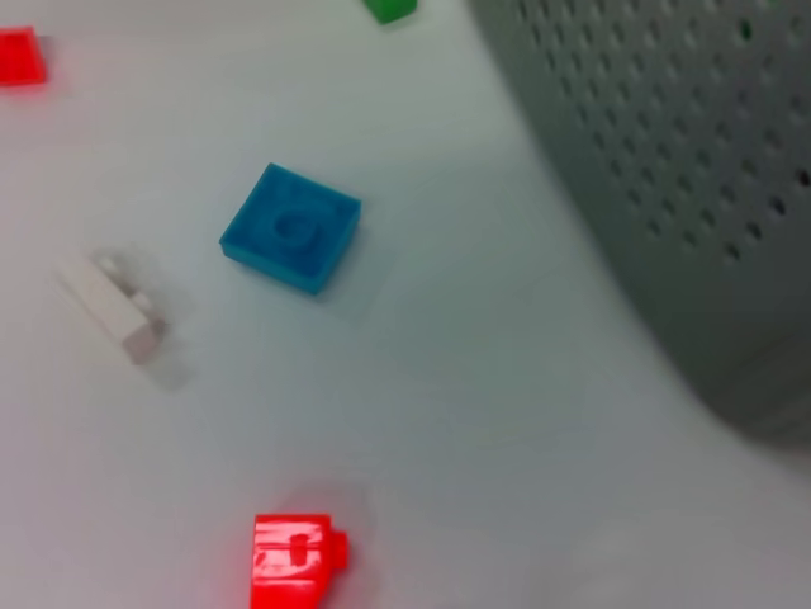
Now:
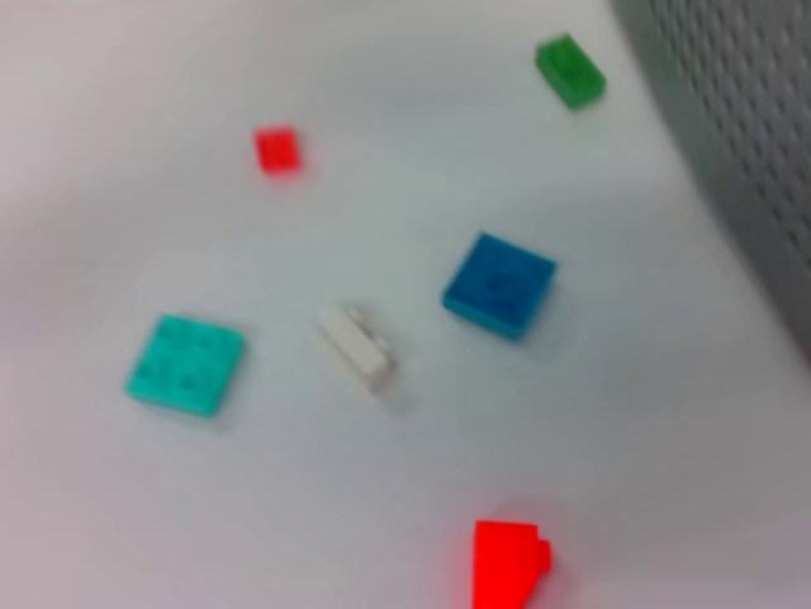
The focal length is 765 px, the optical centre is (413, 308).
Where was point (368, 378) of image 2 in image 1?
[125, 345]
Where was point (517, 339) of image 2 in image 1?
[317, 294]
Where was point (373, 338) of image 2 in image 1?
[132, 294]
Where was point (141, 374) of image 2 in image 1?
out of view
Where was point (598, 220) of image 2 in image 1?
[413, 154]
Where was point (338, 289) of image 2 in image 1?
[91, 235]
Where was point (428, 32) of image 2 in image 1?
out of view
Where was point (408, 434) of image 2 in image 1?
[177, 413]
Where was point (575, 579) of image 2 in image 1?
[377, 575]
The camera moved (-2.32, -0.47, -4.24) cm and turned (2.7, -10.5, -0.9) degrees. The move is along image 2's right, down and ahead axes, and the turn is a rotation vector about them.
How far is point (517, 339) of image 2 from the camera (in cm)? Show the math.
In image 1: (317, 294)
Lens distortion: small
With the camera's turn undone = (317, 294) rotated by (-2.7, 10.5, 0.9) degrees = (458, 330)
Shift in x = 458 - 517 = -59 px
Pixels from centre = 458 - 413 = 45 px
Depth = (focal length · move right - pixels from centre · move ahead) / shift = (765 · (-2.32) - 45 · (-4.24)) / (-59) = (-1774.8 - (-190.8)) / (-59) = -1584 / (-59) = 26.8 cm
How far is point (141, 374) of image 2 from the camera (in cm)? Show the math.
In image 1: out of view, so can't triangulate
Depth by eye ≈ 26.2 cm
